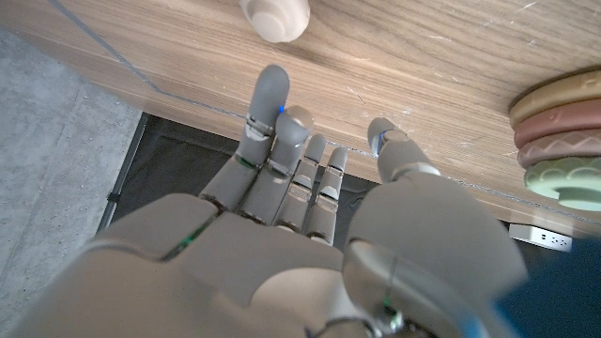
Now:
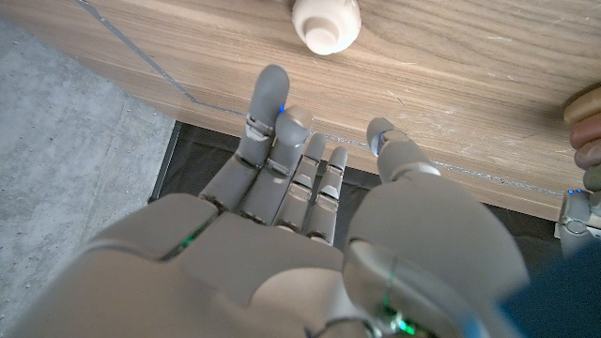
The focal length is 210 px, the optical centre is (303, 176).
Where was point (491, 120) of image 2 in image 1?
[444, 122]
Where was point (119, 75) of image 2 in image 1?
[71, 57]
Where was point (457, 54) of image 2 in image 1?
[405, 52]
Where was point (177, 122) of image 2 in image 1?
[144, 114]
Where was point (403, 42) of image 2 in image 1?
[354, 36]
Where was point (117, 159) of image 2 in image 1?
[70, 149]
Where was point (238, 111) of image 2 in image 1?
[206, 103]
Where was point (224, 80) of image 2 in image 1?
[185, 68]
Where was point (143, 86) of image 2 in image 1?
[99, 71]
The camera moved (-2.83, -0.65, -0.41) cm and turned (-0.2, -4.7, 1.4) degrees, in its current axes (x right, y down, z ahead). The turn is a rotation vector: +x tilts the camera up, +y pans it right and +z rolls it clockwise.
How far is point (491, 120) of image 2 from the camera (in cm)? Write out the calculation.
Same point in image 1: (444, 122)
Lens distortion: small
Corrected for the turn = (444, 122) rotated by (0.2, 4.7, -1.4) degrees = (469, 114)
Shift in x = 469 − 491 = -22 px
Pixels from centre = 469 − 303 = 166 px
Depth = (focal length × move right − pixels from centre × move ahead) ÷ shift = (210 × (-2.83) − 166 × (-0.41)) ÷ (-22) = (-594.3 − (-68.06)) ÷ (-22) = -526.24 ÷ (-22) = 23.9 cm
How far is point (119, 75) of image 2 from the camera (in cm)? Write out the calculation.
Same point in image 1: (71, 57)
Lens distortion: small, but non-square pixels can throw off triangulation
Depth ≈ 43.0 cm
